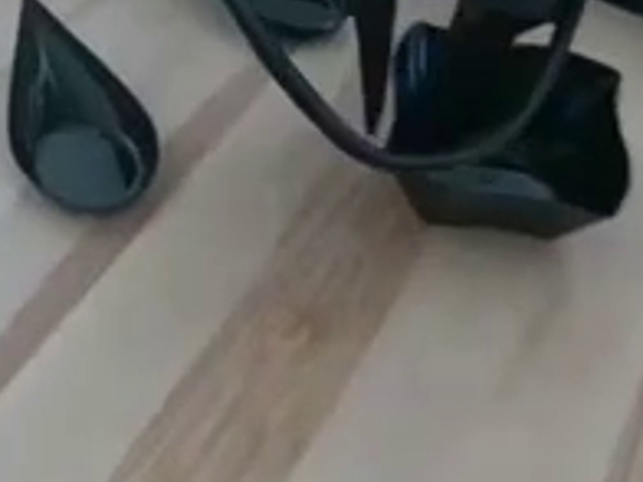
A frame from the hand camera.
Question: How far is the point at column 31, row 178 located from the point at column 152, row 437? In millimeters, please.
Answer: 112 mm

Question: How far is the point at column 145, row 109 located from the point at column 454, row 198? In millimeters, please.
Answer: 116 mm

Question: How far is the point at column 641, row 4 located from the point at column 349, row 231? In millimeters, please.
Answer: 213 mm

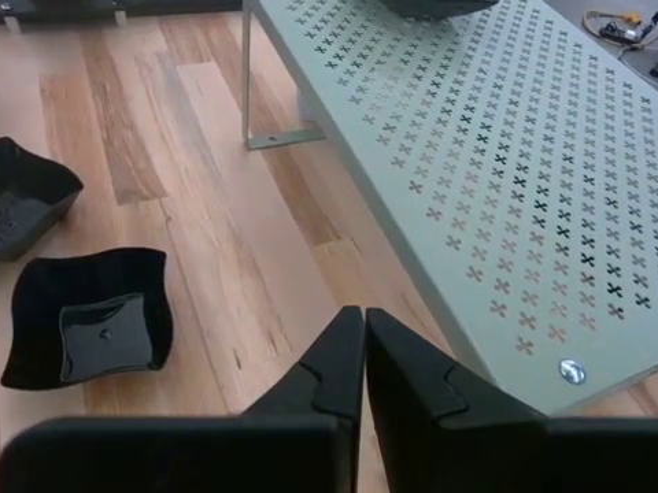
Question: How far is the point at column 274, row 369 located from the point at column 417, row 158? In millimeters, please.
Answer: 167 mm

Question: How far is the point at column 432, row 104 located from the point at column 477, row 204? In millimeters, please.
Answer: 73 mm

Question: How far is the point at column 576, row 308 located from the point at column 54, row 273? In millimeters, please.
Answer: 288 mm

